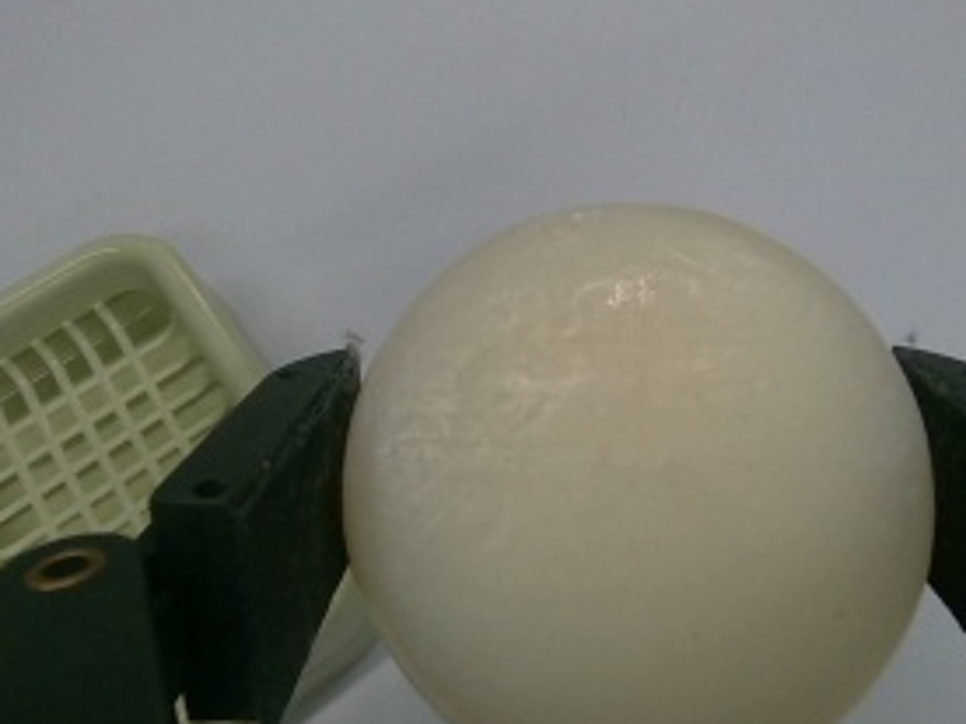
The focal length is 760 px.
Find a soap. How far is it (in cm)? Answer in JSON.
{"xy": [638, 494], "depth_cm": 7.2}
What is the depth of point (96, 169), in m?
0.250
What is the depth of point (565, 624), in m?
0.071
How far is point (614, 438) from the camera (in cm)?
7.3
